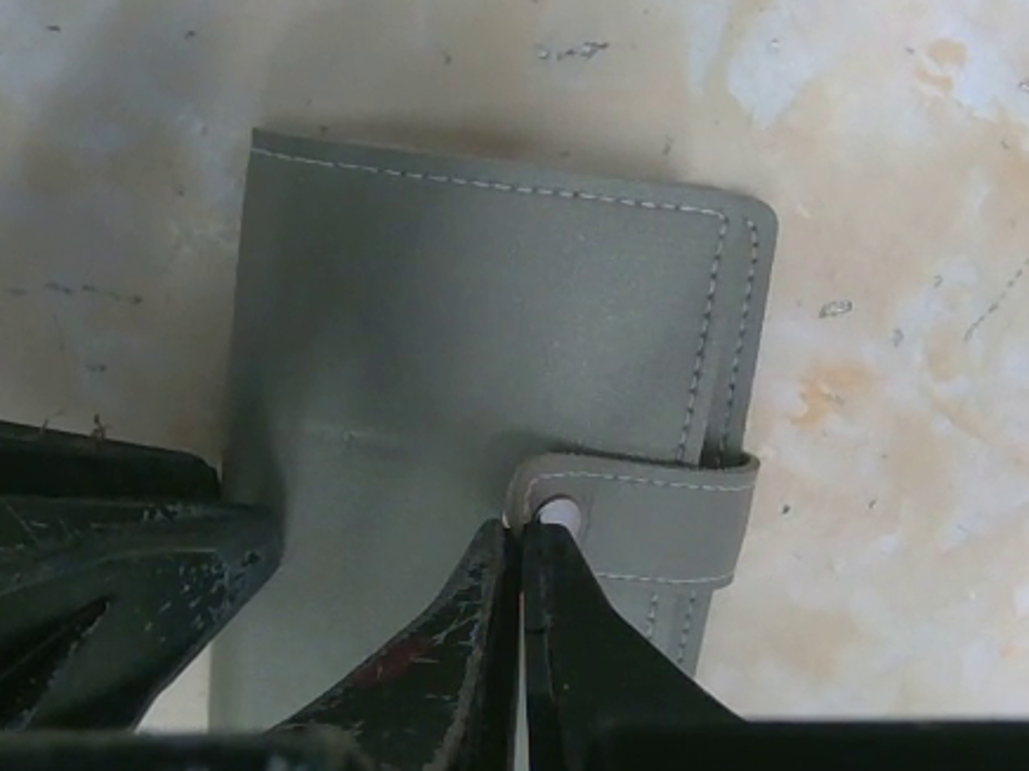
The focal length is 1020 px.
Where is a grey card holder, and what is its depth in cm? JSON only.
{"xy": [501, 310], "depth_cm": 15.2}
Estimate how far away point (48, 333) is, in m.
0.15
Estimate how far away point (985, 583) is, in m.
0.20
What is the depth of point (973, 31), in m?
0.17
